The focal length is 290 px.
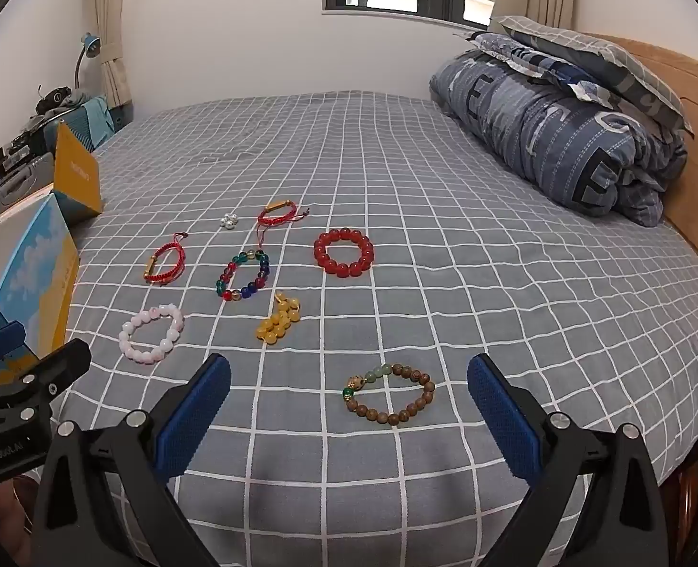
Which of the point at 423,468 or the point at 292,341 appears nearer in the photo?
the point at 423,468

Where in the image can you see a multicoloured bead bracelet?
[244, 276]

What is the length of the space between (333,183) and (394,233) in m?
0.191

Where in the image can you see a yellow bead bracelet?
[280,324]

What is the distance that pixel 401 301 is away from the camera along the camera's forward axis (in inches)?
11.00

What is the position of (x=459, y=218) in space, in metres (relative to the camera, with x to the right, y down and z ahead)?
(0.162, -0.094, 0.401)

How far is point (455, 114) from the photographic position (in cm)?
91.3

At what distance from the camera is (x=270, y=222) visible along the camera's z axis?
1.207 feet

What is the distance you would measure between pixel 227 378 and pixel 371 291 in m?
0.198

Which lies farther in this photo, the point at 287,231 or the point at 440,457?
the point at 287,231

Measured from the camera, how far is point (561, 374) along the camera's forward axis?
0.209m

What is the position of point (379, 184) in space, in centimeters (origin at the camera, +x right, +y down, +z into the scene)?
(5.4, -17.6, 49.9)

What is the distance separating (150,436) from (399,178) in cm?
55.4

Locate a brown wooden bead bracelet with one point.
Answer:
(390, 395)

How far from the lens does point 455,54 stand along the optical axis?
0.887 metres

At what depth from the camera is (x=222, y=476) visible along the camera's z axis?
0.148 meters

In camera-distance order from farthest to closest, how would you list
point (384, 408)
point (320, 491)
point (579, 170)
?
point (579, 170) > point (384, 408) > point (320, 491)

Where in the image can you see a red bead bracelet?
(344,253)

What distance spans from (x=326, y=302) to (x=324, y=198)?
0.224m

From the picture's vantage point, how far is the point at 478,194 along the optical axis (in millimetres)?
487

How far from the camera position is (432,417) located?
191mm
